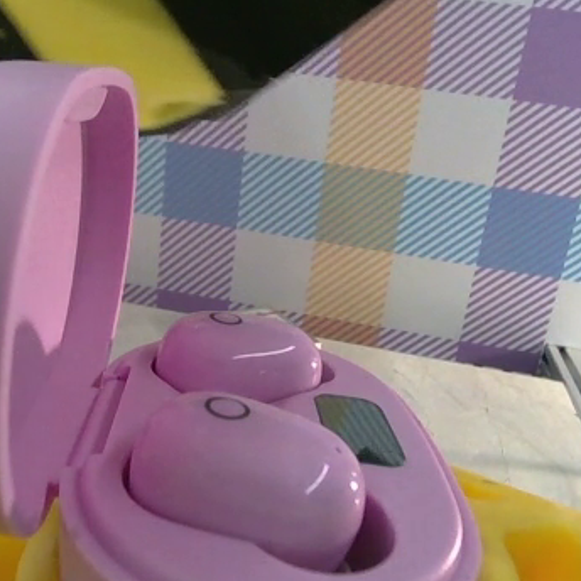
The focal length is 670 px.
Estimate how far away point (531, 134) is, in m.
0.660
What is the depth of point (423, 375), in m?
0.622
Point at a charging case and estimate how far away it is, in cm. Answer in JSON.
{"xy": [10, 267], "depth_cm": 4.7}
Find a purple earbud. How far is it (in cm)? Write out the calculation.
Location: (222, 465)
Edges: (141, 434), (362, 514)
Size in the image = √((362 − 141)² + (514 − 434)²) = 235 px
True size ≈ 2.1 cm
Depth = focal length × true size ÷ size in the image = 670 × 2.1 ÷ 235 = 6.0 cm
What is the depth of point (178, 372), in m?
0.085
